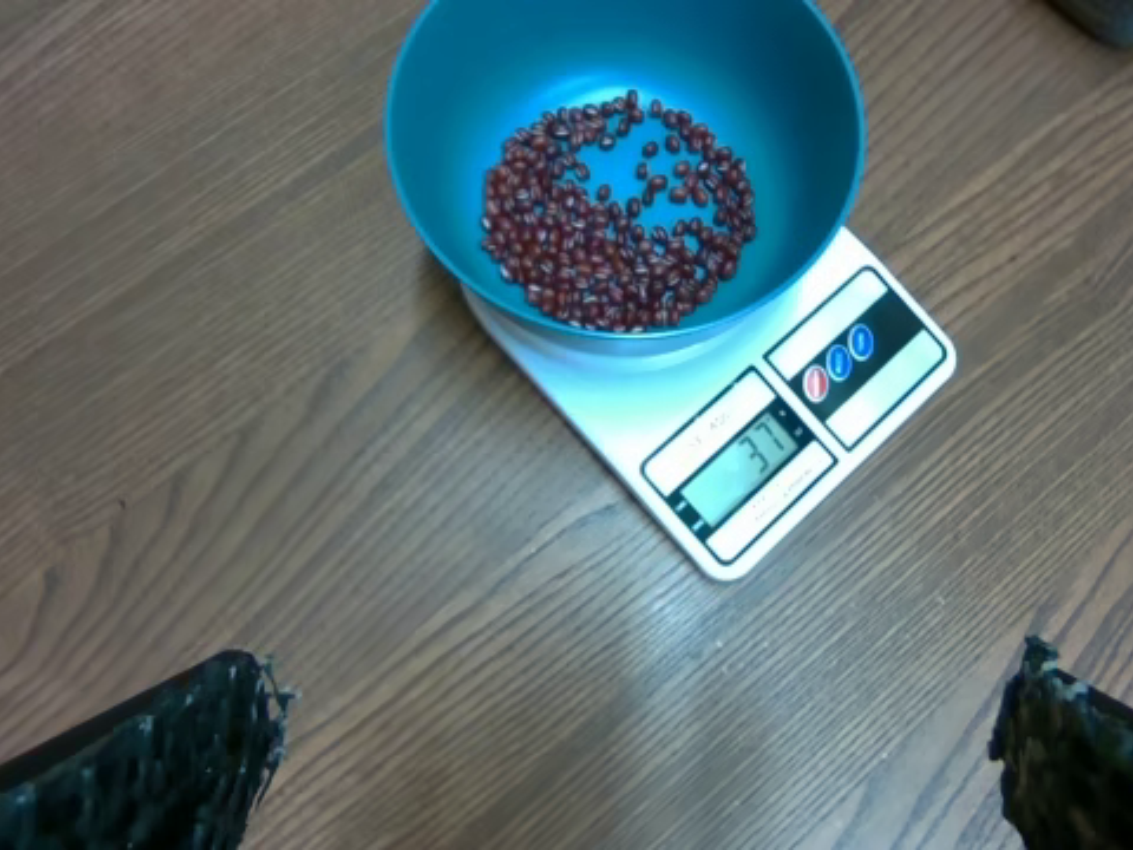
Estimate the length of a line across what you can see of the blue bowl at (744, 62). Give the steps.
True size ~ 16.1 cm
Edges: (393, 170), (860, 170)
Size in pixels = 860 - 393 = 467 px
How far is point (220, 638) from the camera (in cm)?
31.2
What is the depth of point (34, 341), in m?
0.340
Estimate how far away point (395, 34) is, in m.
0.389
